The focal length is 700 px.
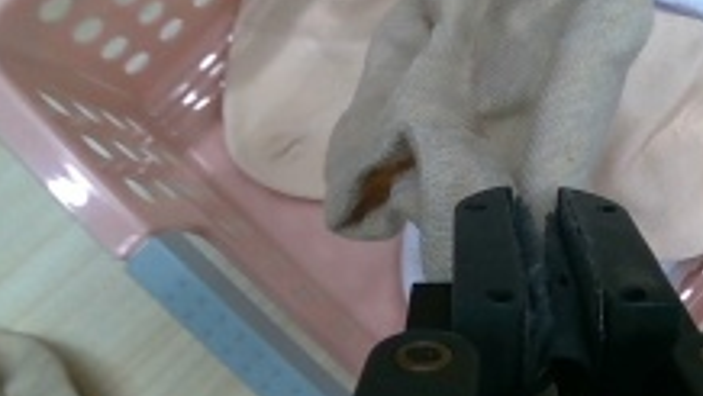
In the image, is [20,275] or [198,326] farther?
[20,275]

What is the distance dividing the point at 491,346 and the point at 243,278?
0.13 meters

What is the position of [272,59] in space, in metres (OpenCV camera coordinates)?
(-0.025, -0.046, 0.241)

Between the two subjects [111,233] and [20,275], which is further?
[20,275]

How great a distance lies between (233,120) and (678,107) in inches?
5.73

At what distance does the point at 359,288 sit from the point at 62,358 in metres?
0.10

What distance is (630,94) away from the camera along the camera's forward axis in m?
0.21

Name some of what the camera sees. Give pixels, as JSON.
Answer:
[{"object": "beige sock", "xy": [501, 69]}]

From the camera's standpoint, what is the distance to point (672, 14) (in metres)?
0.21

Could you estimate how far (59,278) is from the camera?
0.26 meters

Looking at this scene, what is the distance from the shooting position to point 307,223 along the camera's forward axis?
0.25 meters

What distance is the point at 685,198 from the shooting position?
0.21 m

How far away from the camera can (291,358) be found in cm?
16.8

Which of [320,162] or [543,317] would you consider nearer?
[543,317]

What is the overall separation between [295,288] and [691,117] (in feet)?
0.45

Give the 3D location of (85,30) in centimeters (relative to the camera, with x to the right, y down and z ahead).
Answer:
(-7.0, -4.5, 20.5)

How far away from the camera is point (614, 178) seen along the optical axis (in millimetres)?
214

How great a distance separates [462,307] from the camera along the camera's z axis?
7.9 centimetres
